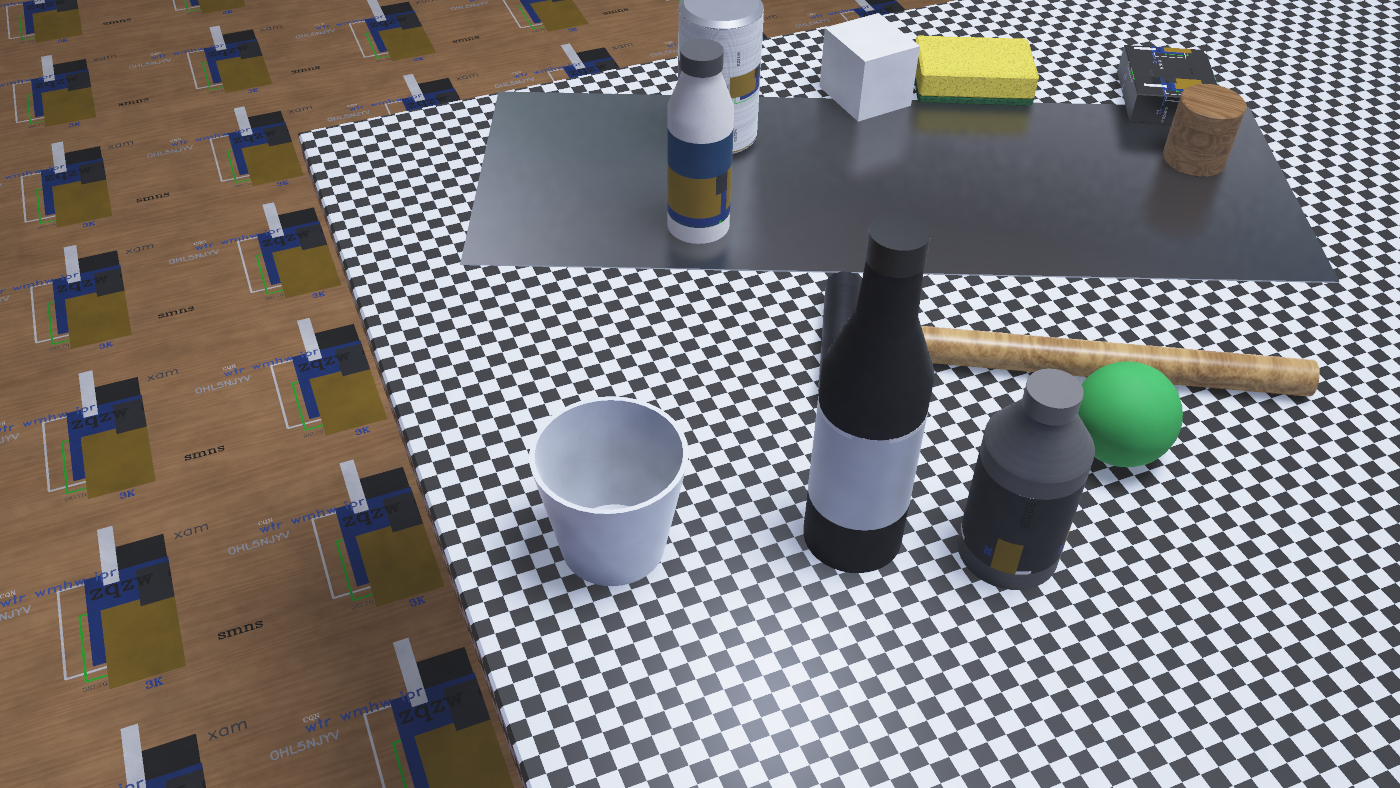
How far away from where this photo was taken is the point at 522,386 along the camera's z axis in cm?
88.2

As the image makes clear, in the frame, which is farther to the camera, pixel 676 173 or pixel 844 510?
pixel 676 173

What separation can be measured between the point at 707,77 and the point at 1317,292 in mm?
477

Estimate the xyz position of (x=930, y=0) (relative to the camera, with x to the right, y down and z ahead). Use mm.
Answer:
(468, -799, 2660)

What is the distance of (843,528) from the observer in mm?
750

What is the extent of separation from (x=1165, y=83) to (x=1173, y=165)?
8.8cm

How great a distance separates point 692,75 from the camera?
2.960 ft

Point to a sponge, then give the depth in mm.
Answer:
[975, 71], 1120 mm

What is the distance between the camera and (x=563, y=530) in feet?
2.398

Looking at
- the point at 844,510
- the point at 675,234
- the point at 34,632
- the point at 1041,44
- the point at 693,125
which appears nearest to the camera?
the point at 844,510

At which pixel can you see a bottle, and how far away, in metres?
[699, 146], 0.931 metres

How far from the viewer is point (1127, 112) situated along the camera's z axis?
44.46 inches

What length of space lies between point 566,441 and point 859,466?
17.3 centimetres

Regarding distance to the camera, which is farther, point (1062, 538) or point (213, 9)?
point (213, 9)

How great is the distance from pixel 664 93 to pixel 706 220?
21.5 centimetres

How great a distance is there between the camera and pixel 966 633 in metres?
0.746

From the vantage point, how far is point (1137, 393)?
796mm

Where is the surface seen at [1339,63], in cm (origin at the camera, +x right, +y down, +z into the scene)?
(58.5, -30.2, 119.8)

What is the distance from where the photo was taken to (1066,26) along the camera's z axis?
1.237 meters
